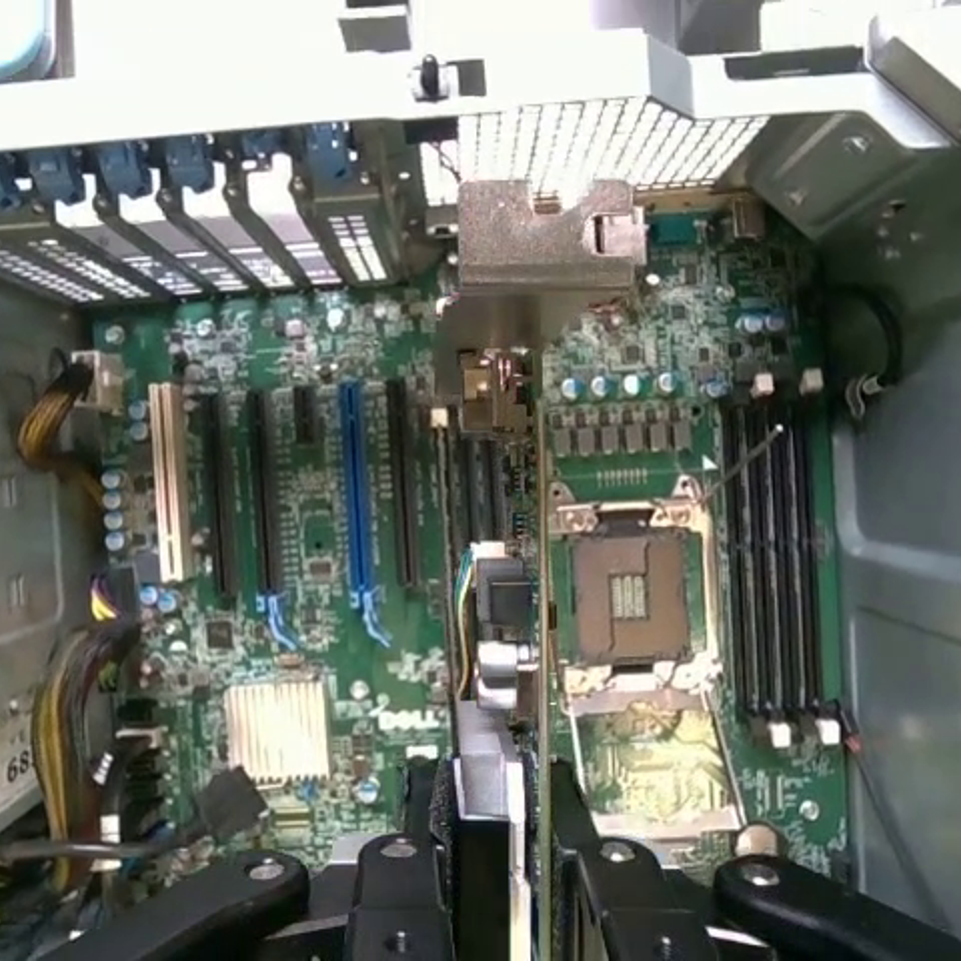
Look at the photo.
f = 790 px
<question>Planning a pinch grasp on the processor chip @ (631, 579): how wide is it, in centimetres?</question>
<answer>Approx. 4.8 cm</answer>
